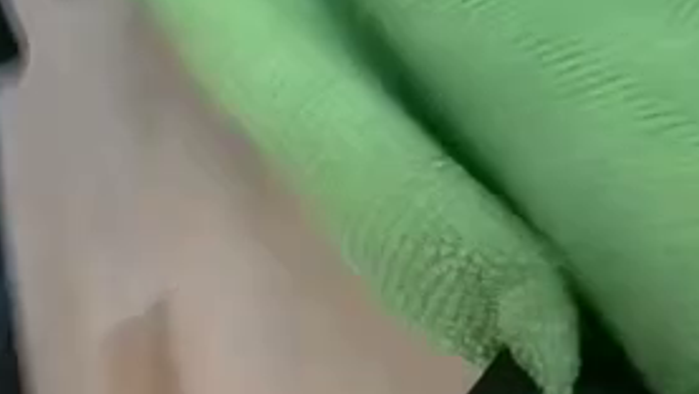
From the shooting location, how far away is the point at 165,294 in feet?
0.671

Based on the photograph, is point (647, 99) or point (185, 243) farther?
point (185, 243)

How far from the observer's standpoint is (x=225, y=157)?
0.186 m

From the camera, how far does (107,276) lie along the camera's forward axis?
229 mm

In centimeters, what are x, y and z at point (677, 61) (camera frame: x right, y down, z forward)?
(4.3, -1.8, 10.3)

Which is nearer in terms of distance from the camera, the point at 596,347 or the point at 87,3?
the point at 596,347

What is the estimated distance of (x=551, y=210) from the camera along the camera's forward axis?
0.111 meters

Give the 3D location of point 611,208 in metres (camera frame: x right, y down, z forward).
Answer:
(0.034, 0.001, 0.103)

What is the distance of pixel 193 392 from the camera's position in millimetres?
194

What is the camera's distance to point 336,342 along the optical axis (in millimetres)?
154

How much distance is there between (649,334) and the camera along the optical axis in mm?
96

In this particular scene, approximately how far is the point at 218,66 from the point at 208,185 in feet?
0.146

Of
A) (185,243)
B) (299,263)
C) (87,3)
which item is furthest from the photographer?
(87,3)

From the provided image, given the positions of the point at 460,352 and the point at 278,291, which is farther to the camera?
the point at 278,291

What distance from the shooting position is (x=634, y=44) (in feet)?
0.354

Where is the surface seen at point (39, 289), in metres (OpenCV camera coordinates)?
(-0.093, 0.029, 0.265)

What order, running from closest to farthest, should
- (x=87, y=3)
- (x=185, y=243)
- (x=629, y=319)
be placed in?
(x=629, y=319) → (x=185, y=243) → (x=87, y=3)

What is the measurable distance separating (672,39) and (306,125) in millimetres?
58

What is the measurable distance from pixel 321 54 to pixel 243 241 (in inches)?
2.06

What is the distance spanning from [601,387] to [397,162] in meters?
0.048

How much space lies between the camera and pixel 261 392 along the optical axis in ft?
0.565

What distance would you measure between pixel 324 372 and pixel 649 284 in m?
0.076

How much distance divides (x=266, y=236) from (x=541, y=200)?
0.075 meters
